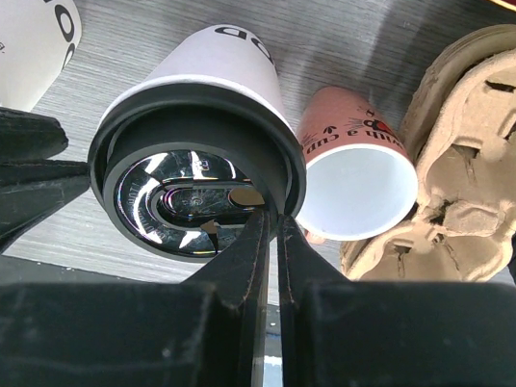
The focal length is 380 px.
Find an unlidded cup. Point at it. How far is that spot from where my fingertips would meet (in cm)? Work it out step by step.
Where the fingertips would meet: pixel (272, 223), depth ≈ 14.9 cm
Unlidded cup: pixel (360, 170), depth ≈ 23.8 cm
Ahead = object depth − fingertip depth = 23.8 − 14.9 = 8.9 cm
Right of the fingertips ≈ 5.4 cm
Down from the fingertips ≈ -2.2 cm
Distance = √(ahead² + right² + down²) = √(8.9² + 5.4² + (-2.2)²) = 10.6 cm
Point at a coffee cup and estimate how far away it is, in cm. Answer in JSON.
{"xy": [24, 16], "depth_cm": 17.3}
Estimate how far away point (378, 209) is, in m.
0.22
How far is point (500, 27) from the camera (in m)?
0.19
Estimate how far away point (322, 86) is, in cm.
25.8
